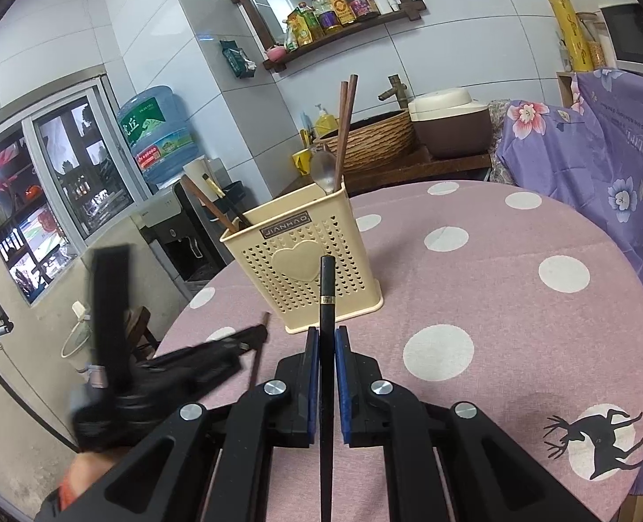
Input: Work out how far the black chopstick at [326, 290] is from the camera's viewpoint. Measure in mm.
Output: Close to 139 mm.
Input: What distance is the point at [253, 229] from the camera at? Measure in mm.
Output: Approximately 268 mm.
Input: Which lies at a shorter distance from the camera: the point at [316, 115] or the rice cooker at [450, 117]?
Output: The rice cooker at [450, 117], I think.
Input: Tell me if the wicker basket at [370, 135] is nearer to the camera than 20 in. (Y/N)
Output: N
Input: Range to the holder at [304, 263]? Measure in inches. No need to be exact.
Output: 11 in.
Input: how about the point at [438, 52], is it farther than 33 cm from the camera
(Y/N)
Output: Y
